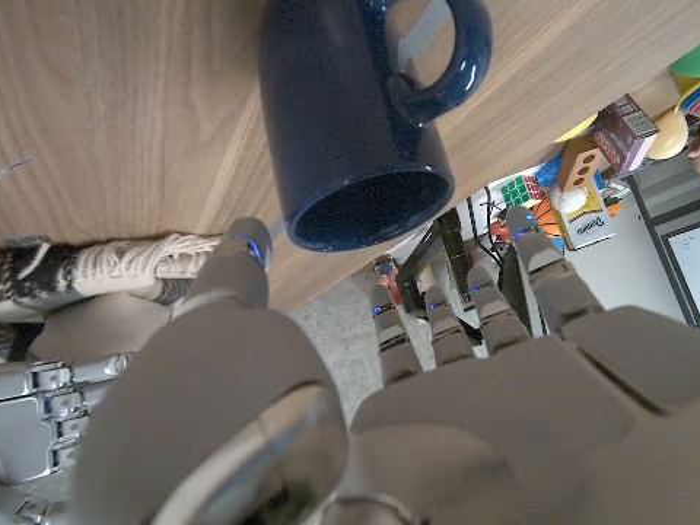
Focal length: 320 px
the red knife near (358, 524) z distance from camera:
No red knife in view.
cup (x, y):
(359, 118)
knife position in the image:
Not in the image.
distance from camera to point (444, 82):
11.1 cm.
